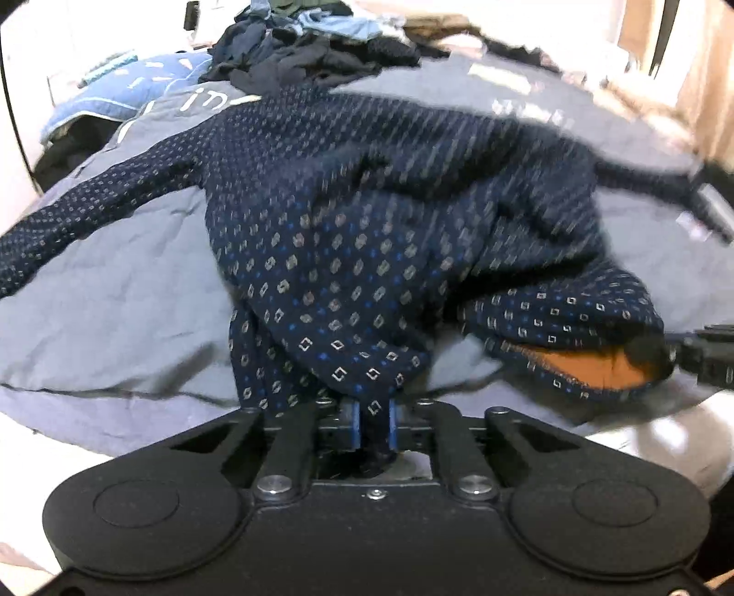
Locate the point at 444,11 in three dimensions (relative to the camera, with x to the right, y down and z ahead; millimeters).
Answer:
(316, -1369, 1154)

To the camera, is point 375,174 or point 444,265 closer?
point 444,265

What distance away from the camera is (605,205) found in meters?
0.334

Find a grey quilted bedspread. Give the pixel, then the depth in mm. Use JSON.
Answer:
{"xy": [113, 299], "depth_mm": 201}

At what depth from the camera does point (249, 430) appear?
81 mm

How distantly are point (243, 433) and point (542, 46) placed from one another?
7.443ft

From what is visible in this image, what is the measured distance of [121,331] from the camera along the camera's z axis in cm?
18.7

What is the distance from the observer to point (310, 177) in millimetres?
193

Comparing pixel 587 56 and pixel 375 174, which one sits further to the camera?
pixel 587 56

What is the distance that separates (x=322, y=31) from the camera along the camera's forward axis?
63.1 cm

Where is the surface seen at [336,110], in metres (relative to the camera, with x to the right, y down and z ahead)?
(-0.046, -0.219, 0.345)

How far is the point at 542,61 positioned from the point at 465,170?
1.752m

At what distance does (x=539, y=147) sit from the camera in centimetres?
28.7

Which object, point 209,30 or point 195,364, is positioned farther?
point 209,30

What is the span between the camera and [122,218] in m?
0.253

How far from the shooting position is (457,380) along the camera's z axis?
0.191 metres

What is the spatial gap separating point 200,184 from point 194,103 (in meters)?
0.323

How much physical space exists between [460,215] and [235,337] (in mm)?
166
